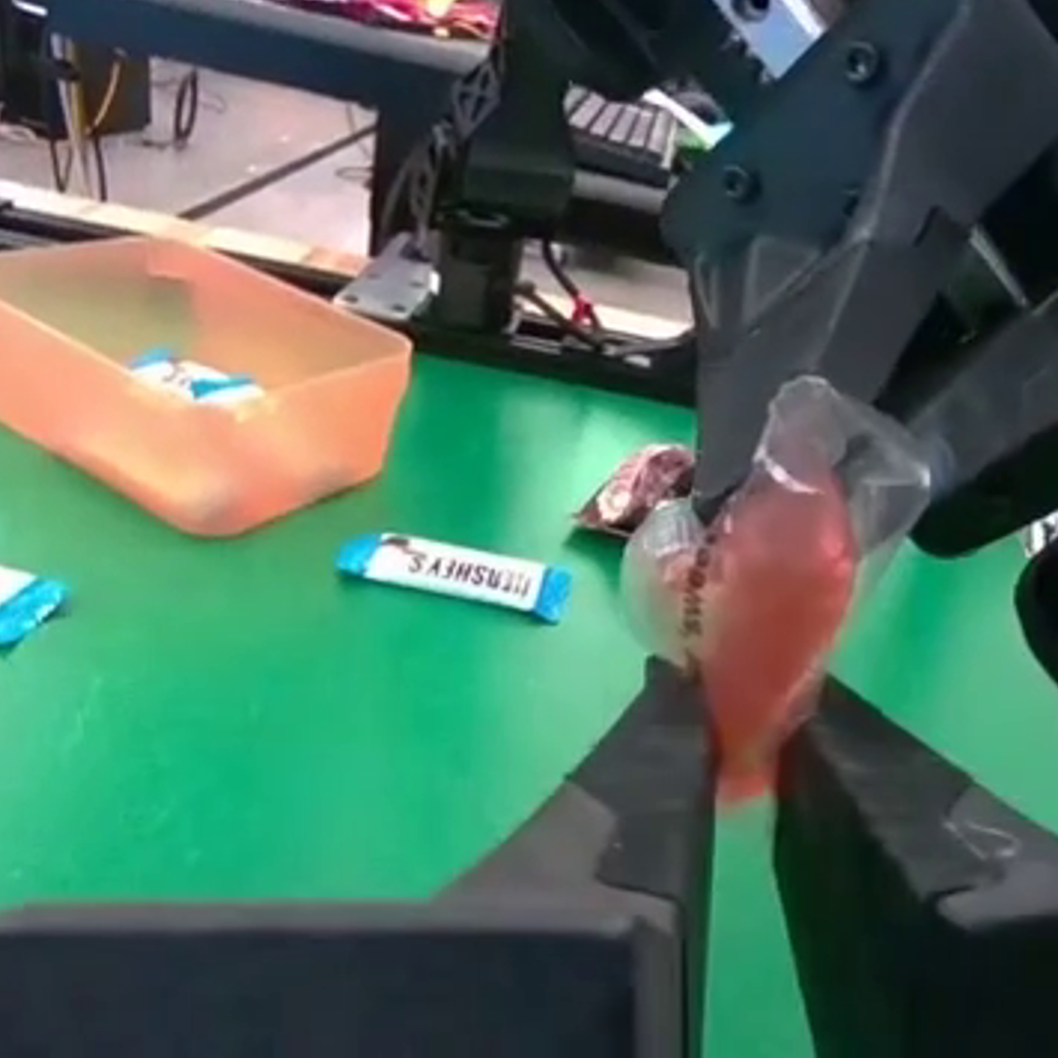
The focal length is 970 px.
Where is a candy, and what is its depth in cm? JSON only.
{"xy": [400, 561], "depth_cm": 40.6}
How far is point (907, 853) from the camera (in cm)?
6.4
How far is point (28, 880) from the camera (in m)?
0.254
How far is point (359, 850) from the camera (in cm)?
28.5
